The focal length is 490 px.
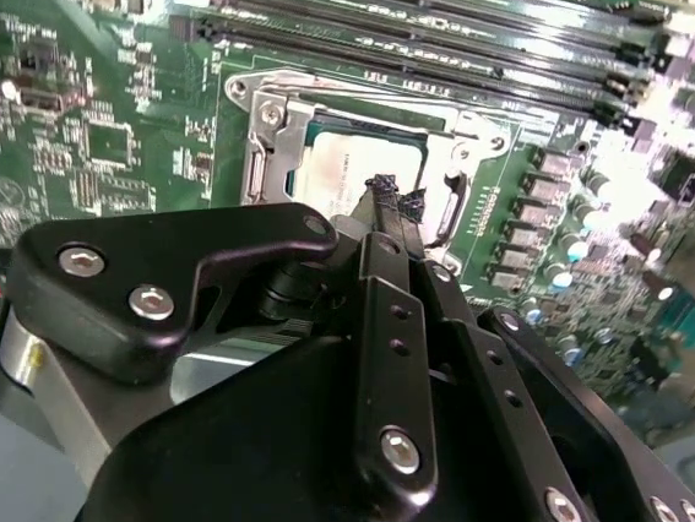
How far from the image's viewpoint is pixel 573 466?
96 millimetres

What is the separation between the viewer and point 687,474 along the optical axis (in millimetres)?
184

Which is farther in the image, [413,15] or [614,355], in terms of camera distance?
[614,355]

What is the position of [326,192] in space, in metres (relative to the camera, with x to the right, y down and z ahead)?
(-0.008, -0.025, 0.178)

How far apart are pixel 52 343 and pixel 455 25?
0.469 feet

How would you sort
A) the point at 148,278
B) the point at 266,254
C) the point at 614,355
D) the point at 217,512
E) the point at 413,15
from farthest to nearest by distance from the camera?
the point at 614,355 → the point at 413,15 → the point at 266,254 → the point at 148,278 → the point at 217,512

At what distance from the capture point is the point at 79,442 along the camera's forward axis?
67 mm

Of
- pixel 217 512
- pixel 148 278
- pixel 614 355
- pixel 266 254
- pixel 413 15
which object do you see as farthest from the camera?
pixel 614 355

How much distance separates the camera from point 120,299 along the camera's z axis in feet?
0.227

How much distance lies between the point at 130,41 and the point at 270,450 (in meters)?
0.148

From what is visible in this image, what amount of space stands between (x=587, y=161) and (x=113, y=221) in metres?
0.166

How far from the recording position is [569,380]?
10.7 cm

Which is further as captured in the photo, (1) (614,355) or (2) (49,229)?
(1) (614,355)

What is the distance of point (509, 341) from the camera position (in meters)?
0.112

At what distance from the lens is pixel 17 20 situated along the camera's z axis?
0.154m

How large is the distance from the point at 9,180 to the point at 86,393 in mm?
158

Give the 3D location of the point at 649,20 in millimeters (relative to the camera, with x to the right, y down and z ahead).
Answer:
(93, -74, 146)

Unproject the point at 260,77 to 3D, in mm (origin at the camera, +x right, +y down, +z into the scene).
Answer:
(-29, -62, 162)

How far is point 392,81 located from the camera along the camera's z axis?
0.534 feet

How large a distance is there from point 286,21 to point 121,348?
12.3 centimetres

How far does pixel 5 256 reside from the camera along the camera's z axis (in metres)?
0.197

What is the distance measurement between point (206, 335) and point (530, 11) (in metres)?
0.138

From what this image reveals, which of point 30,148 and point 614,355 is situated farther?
point 614,355
